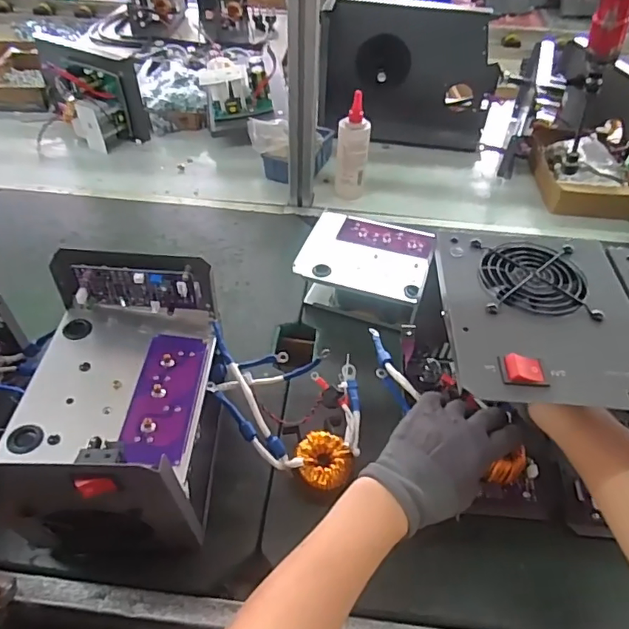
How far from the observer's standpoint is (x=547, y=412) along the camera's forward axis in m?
0.456

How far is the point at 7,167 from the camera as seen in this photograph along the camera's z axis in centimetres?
96.4

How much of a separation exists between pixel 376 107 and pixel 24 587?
98.6cm

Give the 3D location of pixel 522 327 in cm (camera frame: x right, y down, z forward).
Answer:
(16.0, 1.0, 38.4)

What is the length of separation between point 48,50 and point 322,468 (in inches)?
39.03

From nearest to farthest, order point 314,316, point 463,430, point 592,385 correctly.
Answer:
point 592,385 < point 463,430 < point 314,316

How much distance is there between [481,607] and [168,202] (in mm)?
750

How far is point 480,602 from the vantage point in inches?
17.62

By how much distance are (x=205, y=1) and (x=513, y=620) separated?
68.01 inches

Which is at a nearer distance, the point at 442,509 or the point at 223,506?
the point at 442,509

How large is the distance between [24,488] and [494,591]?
40.7 cm

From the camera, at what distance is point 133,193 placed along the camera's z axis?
0.898 metres

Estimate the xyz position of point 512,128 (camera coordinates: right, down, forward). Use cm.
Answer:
(43.4, -40.6, 110.2)

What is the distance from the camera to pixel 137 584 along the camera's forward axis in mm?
455

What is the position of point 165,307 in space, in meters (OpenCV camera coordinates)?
(-0.146, -0.007, 0.493)

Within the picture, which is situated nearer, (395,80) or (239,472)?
(239,472)

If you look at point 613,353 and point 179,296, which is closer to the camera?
point 613,353

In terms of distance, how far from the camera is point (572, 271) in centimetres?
42.3

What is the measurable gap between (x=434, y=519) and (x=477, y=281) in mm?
201

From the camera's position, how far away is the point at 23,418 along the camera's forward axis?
16.43 inches

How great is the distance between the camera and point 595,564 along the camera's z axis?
473 millimetres

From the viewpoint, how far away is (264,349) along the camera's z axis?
670 millimetres

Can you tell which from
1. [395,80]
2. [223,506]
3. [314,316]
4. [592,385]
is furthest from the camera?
[395,80]
